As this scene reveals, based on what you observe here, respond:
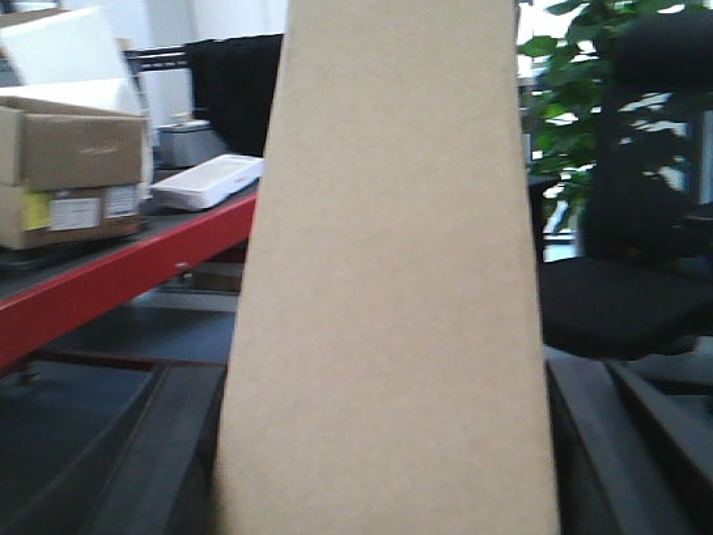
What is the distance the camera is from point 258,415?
3.57 inches

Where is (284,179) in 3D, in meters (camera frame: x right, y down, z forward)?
(-0.011, -0.014, 0.100)

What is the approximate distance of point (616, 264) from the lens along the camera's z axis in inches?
75.90

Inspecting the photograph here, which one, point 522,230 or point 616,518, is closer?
point 616,518

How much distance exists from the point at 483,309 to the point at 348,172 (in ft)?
0.096

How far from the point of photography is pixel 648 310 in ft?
5.172

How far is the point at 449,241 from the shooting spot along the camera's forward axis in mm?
95

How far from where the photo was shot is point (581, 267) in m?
1.927

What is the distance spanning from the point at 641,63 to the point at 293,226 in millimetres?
2061

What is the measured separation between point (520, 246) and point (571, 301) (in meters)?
1.696

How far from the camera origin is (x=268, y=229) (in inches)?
3.87

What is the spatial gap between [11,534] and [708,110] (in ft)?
6.700

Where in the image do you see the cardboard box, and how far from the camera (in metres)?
(390, 264), 0.095 metres

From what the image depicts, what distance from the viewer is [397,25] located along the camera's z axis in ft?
0.345

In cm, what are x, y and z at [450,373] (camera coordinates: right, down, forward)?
(1.3, 1.5, 9.0)

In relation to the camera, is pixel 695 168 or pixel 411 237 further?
pixel 695 168

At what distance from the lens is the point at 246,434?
0.090 m

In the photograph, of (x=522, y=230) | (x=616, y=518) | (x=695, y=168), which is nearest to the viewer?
(x=616, y=518)
